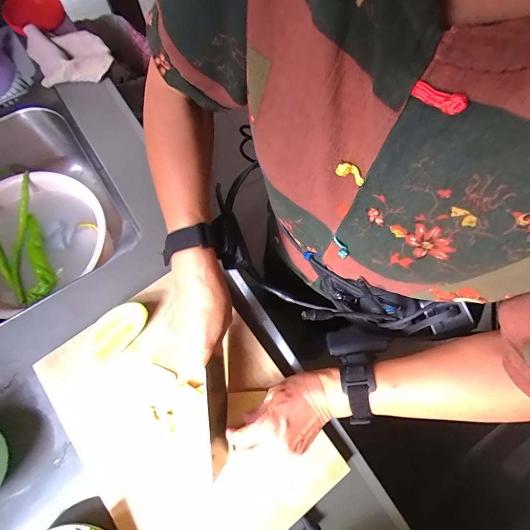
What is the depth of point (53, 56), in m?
0.57
